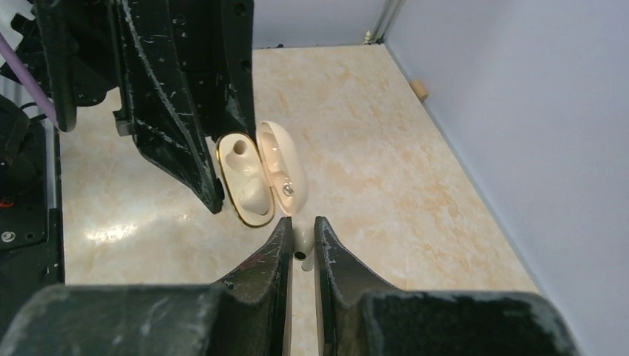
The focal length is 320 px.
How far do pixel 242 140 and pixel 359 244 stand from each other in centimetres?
39.3

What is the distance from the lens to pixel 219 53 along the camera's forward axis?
0.641ft

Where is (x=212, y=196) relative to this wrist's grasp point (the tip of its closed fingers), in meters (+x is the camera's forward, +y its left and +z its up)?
(0.026, 0.052, 0.011)

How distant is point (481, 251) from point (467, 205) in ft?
0.300

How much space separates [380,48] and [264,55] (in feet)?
1.019

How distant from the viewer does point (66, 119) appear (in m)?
0.155

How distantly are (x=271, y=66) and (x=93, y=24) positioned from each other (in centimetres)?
46.7

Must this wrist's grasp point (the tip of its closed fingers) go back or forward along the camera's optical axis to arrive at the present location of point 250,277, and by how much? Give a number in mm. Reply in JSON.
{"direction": "back", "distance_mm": 68}

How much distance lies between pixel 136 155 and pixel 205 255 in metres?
0.201

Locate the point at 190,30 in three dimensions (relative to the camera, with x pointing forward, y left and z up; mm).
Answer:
(190, 74, 90)

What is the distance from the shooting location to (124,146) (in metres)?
0.512

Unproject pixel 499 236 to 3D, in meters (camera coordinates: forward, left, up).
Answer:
(0.611, -0.355, -0.108)

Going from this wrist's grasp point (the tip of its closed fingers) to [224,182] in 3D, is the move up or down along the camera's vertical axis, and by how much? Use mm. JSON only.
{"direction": "up", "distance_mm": 19}

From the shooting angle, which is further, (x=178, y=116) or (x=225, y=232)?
(x=225, y=232)

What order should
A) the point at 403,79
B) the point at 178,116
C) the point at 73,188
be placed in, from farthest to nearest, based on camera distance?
the point at 403,79 → the point at 73,188 → the point at 178,116

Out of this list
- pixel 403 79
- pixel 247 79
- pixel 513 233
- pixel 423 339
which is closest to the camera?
pixel 423 339

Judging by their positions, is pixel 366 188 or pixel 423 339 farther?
pixel 366 188

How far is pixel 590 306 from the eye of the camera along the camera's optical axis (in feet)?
1.734

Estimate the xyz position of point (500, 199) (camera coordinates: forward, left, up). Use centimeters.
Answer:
(64.5, -37.6, -3.8)

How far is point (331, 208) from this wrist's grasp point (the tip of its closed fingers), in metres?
0.402

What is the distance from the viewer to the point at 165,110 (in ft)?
0.625

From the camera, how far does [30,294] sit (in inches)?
15.17

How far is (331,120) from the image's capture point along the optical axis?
65.0 cm

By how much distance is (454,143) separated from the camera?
71.1cm

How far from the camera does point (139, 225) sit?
1.504ft

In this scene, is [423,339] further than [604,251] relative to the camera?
No

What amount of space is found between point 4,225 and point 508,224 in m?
0.816
